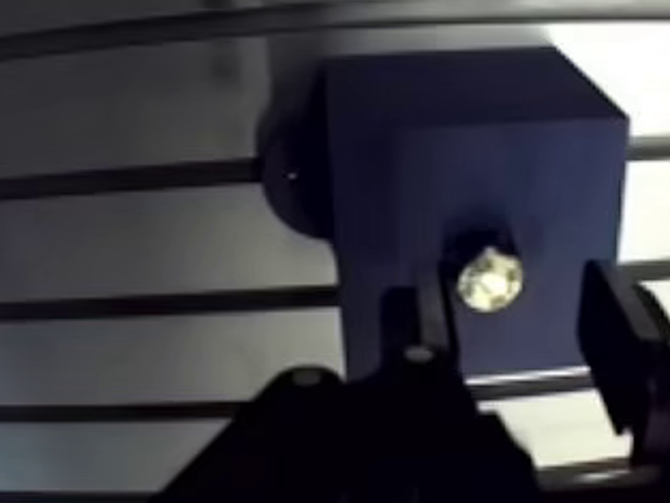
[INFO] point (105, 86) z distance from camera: 10.0 inches
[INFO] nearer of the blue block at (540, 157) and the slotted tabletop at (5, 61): The blue block
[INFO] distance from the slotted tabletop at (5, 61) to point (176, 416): 6.0 inches
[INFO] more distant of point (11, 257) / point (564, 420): Point (564, 420)
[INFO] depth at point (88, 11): 9.5 inches
